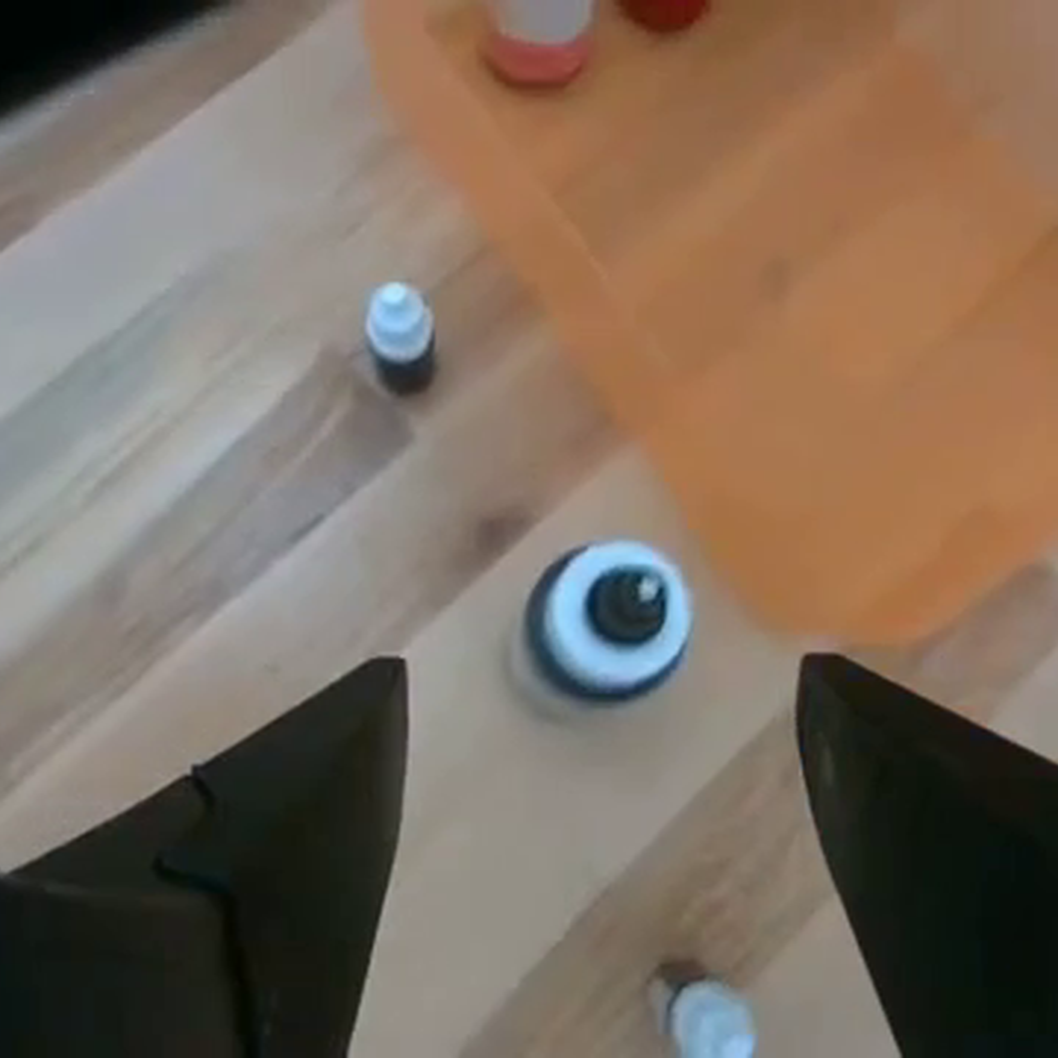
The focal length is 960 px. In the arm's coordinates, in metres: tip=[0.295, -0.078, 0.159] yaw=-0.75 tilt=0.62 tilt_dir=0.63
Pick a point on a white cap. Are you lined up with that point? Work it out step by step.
White cap: pixel (395, 307)
Where the gripper would land, going straight down: (481, 756)
Offset right in the image: about -0.029 m
Offset up in the image: about 0.114 m
Image right, in the arm's axes = (cos(yaw), sin(yaw)) = (cos(-0.75), sin(-0.75)) = (0.732, -0.682)
Image up, in the arm's axes = (-sin(yaw), cos(yaw)) = (0.682, 0.732)
Move = offset right * image right + offset up * image up = -0.029 * (0.732, -0.682) + 0.114 * (0.682, 0.732) = (0.057, 0.103) m
New position = tip + move = (0.295, -0.078) + (0.057, 0.103) = (0.352, 0.025) m
Length of the move = sqrt(0.057^2 + 0.103^2) = 0.118 m
Lined up (within 0.02 m)? 0.118 >= 0.02, so no
